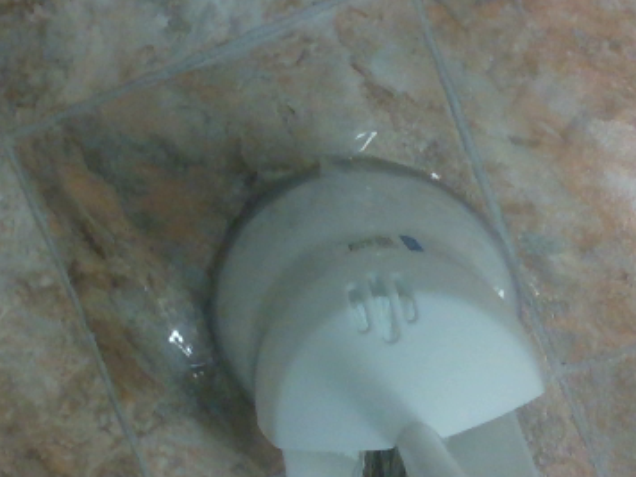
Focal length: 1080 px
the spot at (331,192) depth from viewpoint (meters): 0.471
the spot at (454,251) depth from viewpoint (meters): 0.437
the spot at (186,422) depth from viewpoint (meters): 0.517
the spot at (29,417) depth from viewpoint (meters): 0.514
